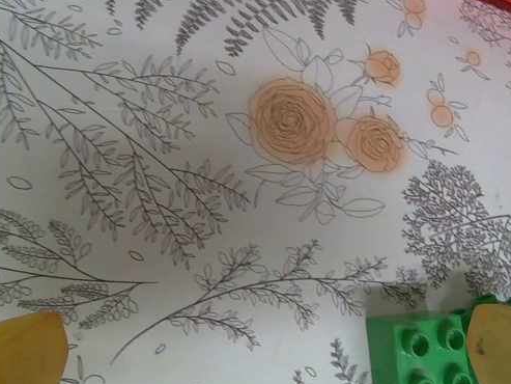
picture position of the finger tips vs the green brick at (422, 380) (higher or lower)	higher
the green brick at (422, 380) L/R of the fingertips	right
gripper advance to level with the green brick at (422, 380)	2.9 cm
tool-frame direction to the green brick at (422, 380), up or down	down
